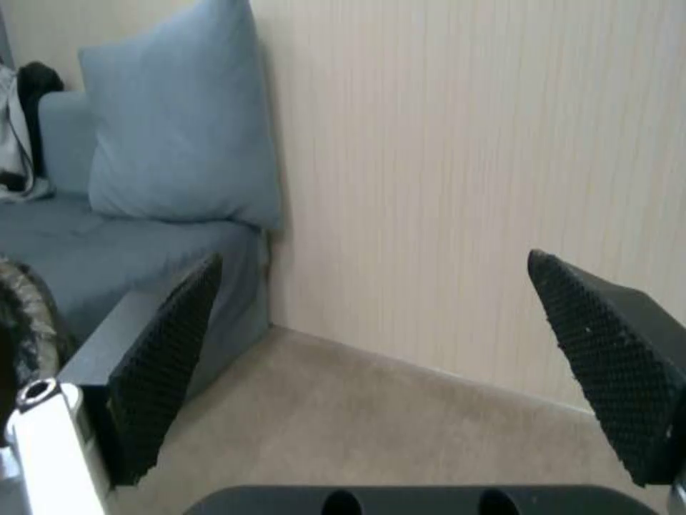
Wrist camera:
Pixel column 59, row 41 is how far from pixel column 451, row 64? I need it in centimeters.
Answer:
Looks like 141.3 cm.
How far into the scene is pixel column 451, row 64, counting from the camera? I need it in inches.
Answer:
Roughly 27.3 in from the viewpoint.
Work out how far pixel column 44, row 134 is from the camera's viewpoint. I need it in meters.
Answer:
Roughly 1.232 m from the viewpoint.
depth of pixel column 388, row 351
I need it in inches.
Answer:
Approximately 37.2 in.
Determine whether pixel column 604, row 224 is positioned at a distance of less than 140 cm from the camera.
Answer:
yep
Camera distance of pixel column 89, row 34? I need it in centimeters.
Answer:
Roughly 118.2 cm from the viewpoint.
